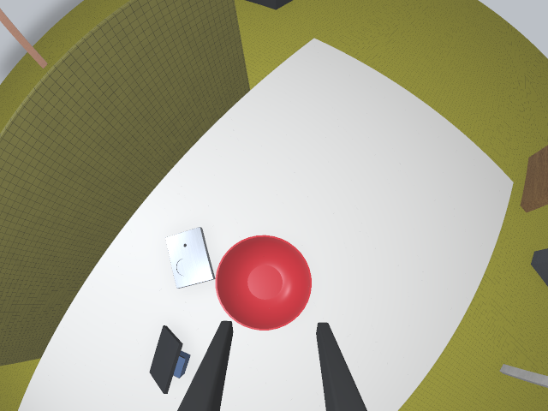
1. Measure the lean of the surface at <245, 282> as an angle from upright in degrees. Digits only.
81
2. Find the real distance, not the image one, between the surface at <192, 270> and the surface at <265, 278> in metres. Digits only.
0.139
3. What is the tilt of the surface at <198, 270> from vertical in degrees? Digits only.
90
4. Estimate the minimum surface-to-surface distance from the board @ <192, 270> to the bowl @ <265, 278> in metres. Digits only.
0.028
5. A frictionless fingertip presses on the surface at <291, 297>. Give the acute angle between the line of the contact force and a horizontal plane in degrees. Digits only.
48
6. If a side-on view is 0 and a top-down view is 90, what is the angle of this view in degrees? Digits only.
74
